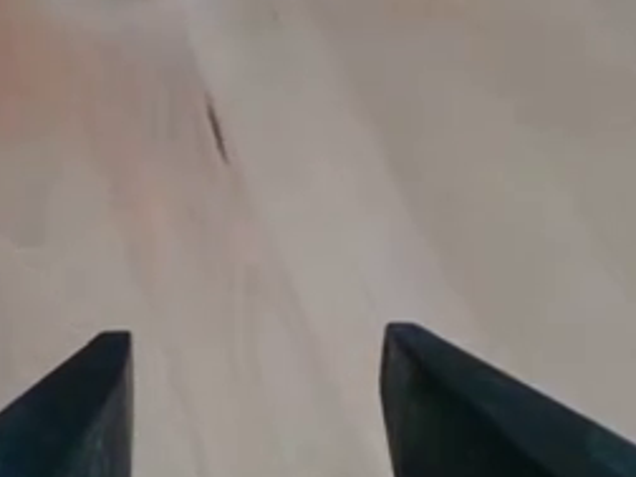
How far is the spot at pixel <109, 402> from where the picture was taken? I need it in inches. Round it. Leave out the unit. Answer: 3
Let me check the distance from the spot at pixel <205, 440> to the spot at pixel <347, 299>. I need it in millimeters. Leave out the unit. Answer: 61
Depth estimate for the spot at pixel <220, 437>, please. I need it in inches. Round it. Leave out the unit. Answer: 9
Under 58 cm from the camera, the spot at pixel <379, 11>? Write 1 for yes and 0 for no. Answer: 1
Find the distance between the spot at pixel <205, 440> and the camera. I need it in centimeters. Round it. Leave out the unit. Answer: 24
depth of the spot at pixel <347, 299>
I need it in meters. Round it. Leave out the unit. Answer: 0.26
